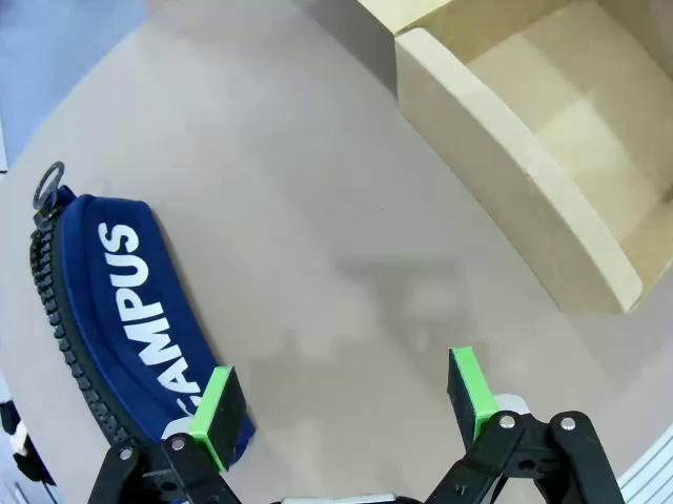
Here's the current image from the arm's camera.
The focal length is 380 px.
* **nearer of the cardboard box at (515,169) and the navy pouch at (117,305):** the cardboard box
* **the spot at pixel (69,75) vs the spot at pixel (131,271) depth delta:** 9.4 cm
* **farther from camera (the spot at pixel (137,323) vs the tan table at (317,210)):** the tan table at (317,210)
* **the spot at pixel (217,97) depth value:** 27.9 cm
